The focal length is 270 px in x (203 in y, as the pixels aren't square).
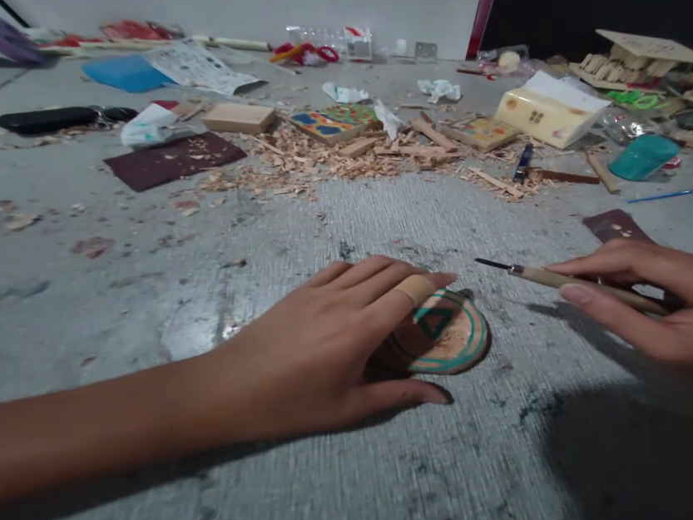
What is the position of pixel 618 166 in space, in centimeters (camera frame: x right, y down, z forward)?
(38.7, -18.1, 28.5)

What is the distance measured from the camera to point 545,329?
189 millimetres

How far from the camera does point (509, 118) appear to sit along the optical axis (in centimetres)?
35.1

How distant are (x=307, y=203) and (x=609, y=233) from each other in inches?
13.27

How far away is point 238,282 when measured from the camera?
0.861ft

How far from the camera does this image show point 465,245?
249 millimetres

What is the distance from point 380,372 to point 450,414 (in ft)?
0.193

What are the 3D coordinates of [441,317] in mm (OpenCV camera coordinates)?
(71, 58, 196)

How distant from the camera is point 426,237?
26.2cm

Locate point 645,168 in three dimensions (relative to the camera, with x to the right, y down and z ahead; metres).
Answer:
(0.395, -0.164, 0.252)

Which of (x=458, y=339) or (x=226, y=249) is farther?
(x=226, y=249)

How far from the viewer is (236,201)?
323 millimetres

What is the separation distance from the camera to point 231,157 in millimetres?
368

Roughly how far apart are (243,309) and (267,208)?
0.138 meters

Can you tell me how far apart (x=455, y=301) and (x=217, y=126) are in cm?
41.3

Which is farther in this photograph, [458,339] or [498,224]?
[498,224]

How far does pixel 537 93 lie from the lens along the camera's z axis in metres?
0.316

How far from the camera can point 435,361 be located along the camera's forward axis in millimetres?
178

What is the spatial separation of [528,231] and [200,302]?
313 mm

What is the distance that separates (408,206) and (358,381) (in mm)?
224

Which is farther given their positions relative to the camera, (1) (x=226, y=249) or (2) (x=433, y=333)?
(1) (x=226, y=249)
